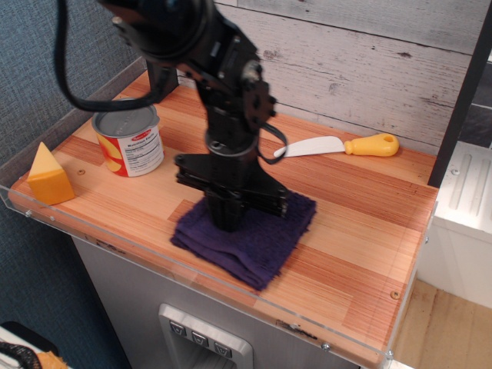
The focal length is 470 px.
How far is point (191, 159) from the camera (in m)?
0.409
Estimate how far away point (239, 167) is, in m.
0.368
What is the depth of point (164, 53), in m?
0.233
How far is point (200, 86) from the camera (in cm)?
33.5
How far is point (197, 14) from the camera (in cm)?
22.3
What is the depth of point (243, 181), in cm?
38.4
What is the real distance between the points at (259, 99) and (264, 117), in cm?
2.2
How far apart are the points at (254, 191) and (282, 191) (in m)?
0.023
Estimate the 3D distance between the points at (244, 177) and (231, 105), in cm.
7.1
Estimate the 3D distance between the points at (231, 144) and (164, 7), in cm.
15.4
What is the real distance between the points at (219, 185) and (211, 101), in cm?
8.1
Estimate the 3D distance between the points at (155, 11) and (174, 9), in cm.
1.3
